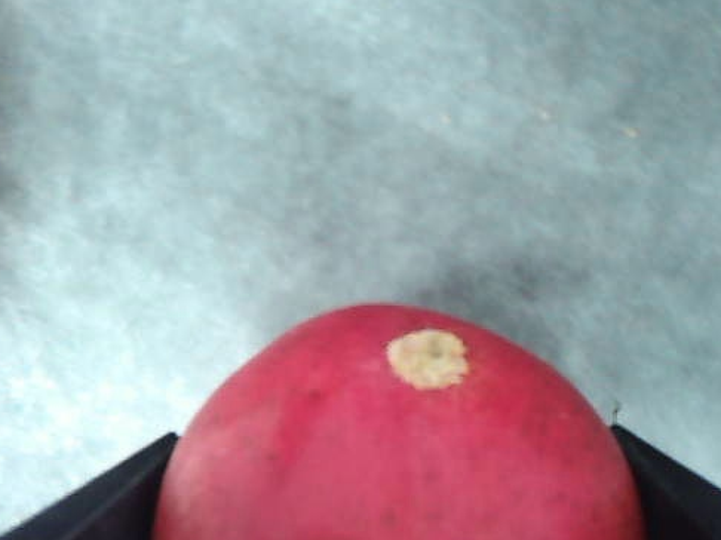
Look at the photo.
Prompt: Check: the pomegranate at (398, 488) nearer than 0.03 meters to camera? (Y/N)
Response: N.

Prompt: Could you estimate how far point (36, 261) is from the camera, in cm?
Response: I'd estimate 15.9 centimeters.

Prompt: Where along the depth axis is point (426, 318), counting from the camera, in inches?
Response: 4.0 inches from the camera.

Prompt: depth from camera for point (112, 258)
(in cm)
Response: Looks like 15.3 centimeters.

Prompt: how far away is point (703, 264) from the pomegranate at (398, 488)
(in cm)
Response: Approximately 7.6 centimeters.

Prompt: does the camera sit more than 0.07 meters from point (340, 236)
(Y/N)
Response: Y.

